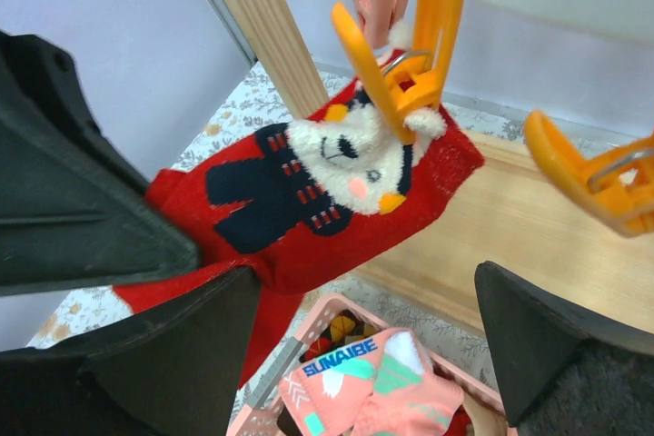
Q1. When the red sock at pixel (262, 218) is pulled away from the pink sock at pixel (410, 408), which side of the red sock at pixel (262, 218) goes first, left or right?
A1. left

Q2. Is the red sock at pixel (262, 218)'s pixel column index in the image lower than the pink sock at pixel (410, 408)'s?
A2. yes

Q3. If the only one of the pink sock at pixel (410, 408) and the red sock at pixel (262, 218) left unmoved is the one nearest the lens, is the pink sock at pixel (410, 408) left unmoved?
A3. no

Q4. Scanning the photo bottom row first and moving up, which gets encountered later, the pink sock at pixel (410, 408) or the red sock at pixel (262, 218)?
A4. the red sock

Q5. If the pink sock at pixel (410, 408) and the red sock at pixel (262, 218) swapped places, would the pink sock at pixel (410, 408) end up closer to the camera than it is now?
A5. yes

